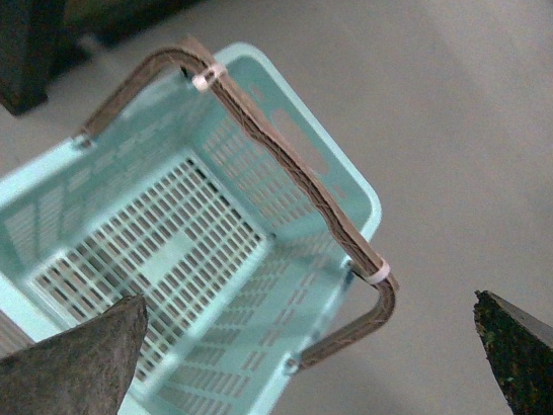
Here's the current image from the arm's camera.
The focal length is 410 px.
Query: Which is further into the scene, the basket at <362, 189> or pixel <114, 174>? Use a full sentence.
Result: Out of the basket at <362, 189> and pixel <114, 174>, the one further from the camera is the basket at <362, 189>.
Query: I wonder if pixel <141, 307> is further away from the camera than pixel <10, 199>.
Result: no
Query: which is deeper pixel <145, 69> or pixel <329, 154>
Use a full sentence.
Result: Of pixel <145, 69> and pixel <329, 154>, the one with the larger depth is pixel <329, 154>.
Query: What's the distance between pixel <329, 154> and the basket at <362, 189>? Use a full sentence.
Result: The basket at <362, 189> lies at a distance from pixel <329, 154> of about 6.1 cm.
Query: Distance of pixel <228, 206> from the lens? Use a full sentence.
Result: Pixel <228, 206> sits 61.5 cm from the camera.
